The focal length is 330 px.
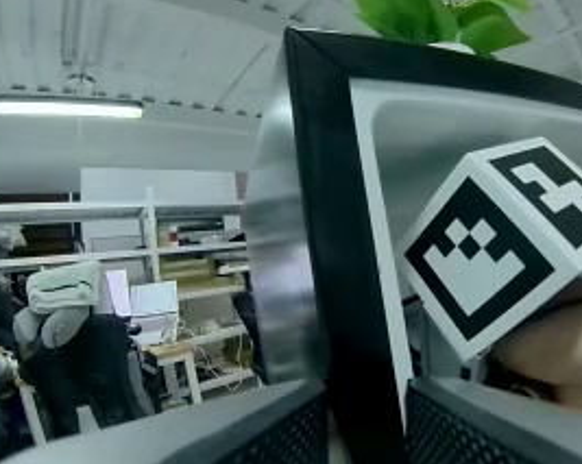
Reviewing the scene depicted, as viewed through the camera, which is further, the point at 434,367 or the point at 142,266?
the point at 142,266

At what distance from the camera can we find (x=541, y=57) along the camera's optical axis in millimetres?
2450

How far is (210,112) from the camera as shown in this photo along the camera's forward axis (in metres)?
3.566

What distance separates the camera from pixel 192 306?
3.390m

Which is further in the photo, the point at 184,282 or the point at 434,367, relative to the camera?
the point at 184,282

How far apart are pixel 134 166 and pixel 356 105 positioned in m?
4.269

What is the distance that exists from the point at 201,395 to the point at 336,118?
3510 mm

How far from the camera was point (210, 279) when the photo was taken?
10.696 ft

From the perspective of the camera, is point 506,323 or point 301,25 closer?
point 506,323

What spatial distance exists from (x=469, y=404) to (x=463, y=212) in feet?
0.243

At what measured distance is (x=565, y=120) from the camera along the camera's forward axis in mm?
139

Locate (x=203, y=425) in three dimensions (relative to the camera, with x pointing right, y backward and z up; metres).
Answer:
(-0.025, -0.083, -0.051)

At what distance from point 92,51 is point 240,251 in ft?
7.516

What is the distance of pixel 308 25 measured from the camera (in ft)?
7.528

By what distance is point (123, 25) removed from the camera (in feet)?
6.850

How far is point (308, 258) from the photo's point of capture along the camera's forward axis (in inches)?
4.02

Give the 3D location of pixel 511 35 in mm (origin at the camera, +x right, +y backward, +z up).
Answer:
(208, -243, 195)

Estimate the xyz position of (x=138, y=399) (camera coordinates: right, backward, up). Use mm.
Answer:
(-695, -1374, -737)

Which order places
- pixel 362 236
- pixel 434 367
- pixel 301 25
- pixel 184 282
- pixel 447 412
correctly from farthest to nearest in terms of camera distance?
pixel 184 282
pixel 301 25
pixel 434 367
pixel 362 236
pixel 447 412

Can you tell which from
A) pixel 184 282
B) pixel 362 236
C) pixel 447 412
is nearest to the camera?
pixel 447 412

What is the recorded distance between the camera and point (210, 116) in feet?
11.702

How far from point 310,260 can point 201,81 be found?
3.340 metres

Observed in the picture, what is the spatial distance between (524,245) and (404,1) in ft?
0.897
